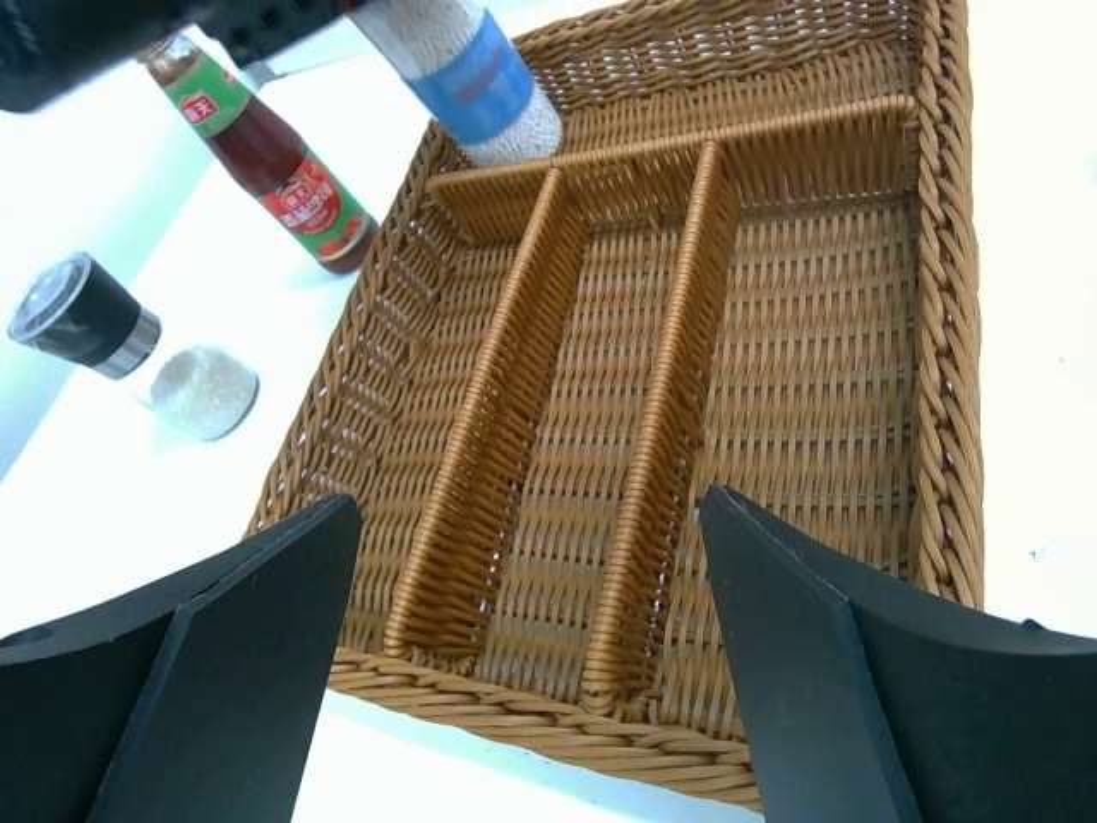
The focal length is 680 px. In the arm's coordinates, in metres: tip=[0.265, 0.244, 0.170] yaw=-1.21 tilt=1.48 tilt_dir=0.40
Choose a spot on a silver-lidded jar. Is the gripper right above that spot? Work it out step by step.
Silver-lidded jar: pixel (77, 316)
Where the gripper would land: (699, 656)
Error right in the image: about -0.296 m
Error up in the image: about 0.194 m
Image right, in the arm's axes = (cos(yaw), sin(yaw)) = (cos(-1.21), sin(-1.21)) = (0.353, -0.936)
Image up, in the arm's axes = (-sin(yaw), cos(yaw)) = (0.936, 0.353)
Move = error right * image right + error up * image up = -0.296 * (0.353, -0.936) + 0.194 * (0.936, 0.353) = (0.077, 0.346) m
New position = tip + move = (0.265, 0.244) + (0.077, 0.346) = (0.342, 0.590) m
Distance to move = sqrt(0.077^2 + 0.346^2) = 0.354 m
Lined up (within 0.02 m)? 0.354 >= 0.02, so no
